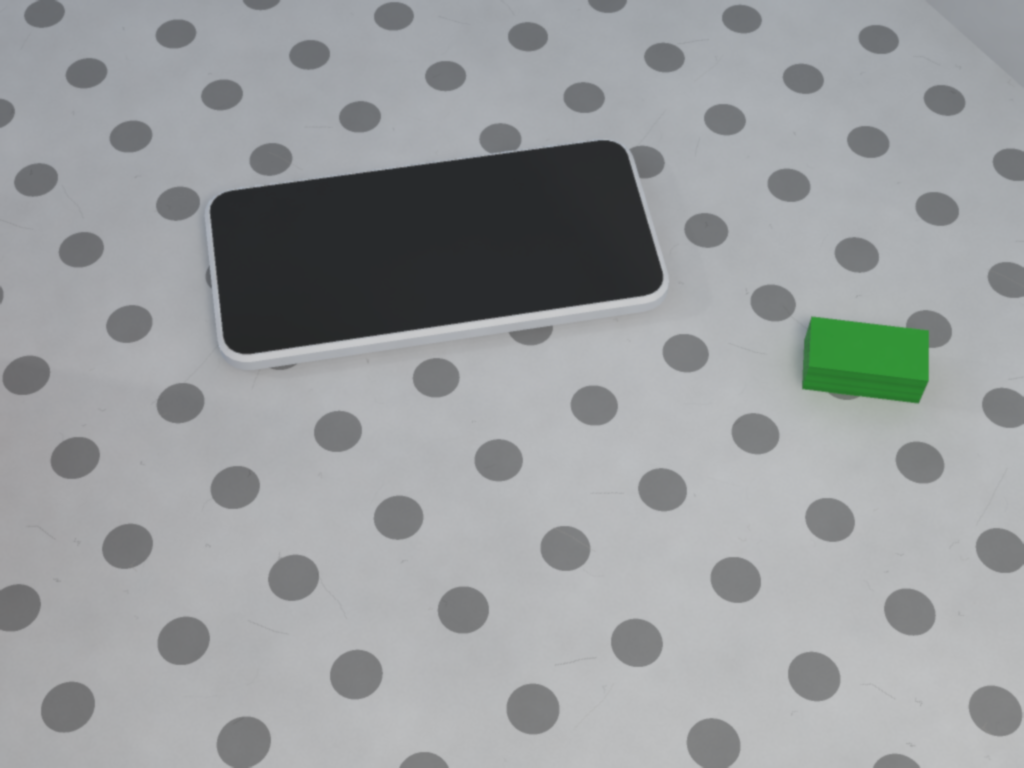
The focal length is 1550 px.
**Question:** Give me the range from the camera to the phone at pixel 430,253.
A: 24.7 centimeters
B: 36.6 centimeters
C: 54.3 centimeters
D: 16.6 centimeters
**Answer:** C

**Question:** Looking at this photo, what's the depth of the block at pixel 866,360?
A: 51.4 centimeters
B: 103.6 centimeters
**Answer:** A

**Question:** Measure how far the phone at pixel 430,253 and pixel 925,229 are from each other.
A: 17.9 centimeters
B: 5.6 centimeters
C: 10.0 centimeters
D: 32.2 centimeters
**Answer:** A

